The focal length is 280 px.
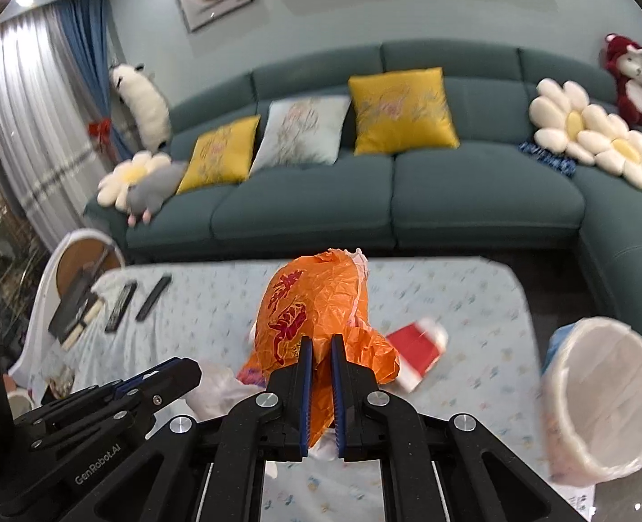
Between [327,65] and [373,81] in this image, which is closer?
[373,81]

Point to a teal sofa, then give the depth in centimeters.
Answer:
(366, 198), 88.3 centimeters

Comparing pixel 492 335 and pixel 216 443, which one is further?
pixel 492 335

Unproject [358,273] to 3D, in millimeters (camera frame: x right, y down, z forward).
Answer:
(20, 7, 150)

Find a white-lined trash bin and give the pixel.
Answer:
(604, 393)

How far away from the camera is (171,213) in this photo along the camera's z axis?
1.20m

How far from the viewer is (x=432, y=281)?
46.6cm

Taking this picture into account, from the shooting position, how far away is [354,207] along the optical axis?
88.9 centimetres

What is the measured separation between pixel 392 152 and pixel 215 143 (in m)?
0.90

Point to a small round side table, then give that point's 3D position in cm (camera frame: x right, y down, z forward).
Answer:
(83,252), at (-130.6, -6.8, 111.9)

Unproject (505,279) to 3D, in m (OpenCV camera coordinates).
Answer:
(0.330, 0.028, 0.423)

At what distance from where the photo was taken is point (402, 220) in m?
0.84

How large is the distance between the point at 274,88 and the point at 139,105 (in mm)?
1080

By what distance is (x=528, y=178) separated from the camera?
2.357 ft

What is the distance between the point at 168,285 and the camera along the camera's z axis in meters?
0.66

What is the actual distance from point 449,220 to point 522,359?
1.820 feet

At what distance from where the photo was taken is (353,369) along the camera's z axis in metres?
0.10

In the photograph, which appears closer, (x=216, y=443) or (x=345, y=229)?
(x=216, y=443)

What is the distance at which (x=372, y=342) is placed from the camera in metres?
0.14

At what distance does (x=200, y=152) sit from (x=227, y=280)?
3.462 ft
